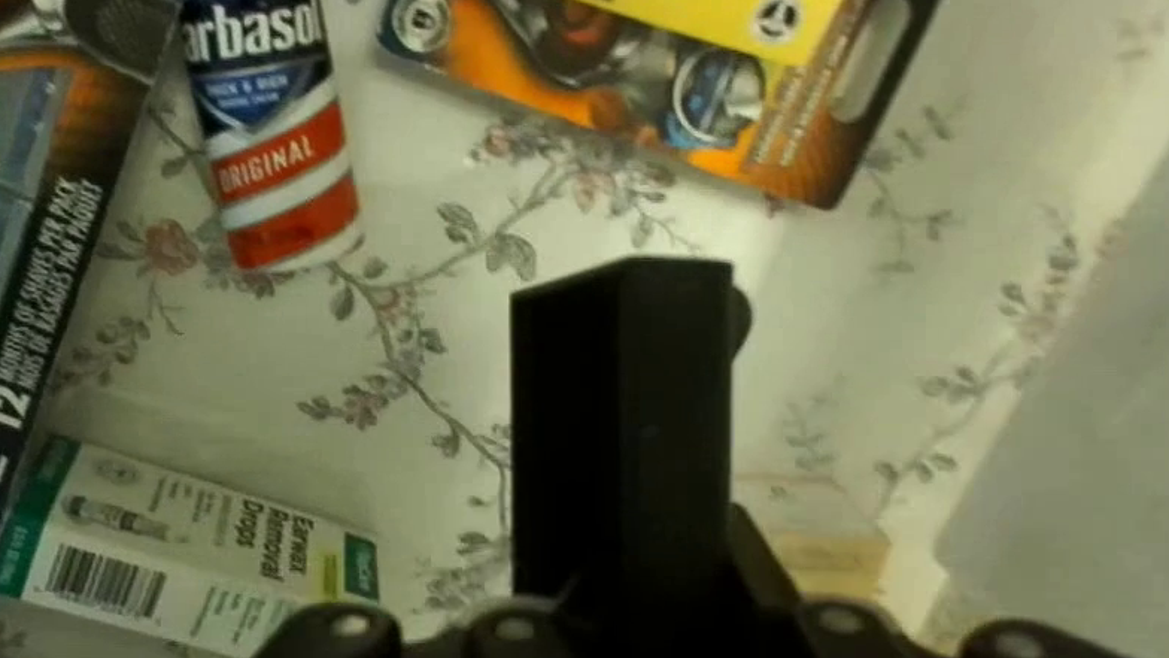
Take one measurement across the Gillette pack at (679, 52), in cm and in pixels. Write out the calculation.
True size ≈ 13.4 cm
Edges: (389, 52), (913, 52)
Size in pixels = 913 − 389 = 524 px
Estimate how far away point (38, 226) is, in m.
0.268
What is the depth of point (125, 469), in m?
0.319
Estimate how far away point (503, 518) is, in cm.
34.9
